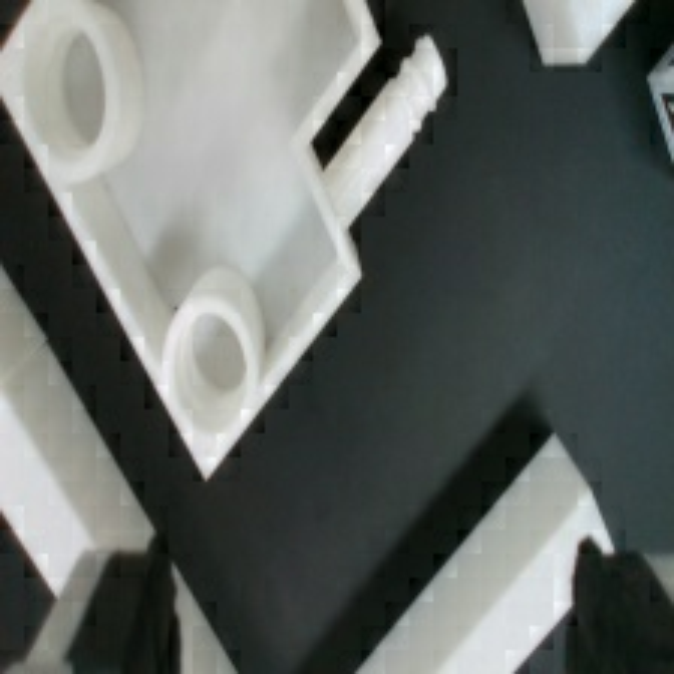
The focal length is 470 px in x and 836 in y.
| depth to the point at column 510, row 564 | 19 cm |
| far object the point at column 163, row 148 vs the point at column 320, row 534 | the point at column 320, row 534 |
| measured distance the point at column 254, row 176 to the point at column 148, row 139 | 4 cm |
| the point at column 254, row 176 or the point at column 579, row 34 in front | the point at column 579, row 34 |
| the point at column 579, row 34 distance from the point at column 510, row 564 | 11 cm |
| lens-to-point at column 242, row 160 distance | 18 cm |
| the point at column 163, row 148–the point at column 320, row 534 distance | 11 cm |
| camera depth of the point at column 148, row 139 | 18 cm |
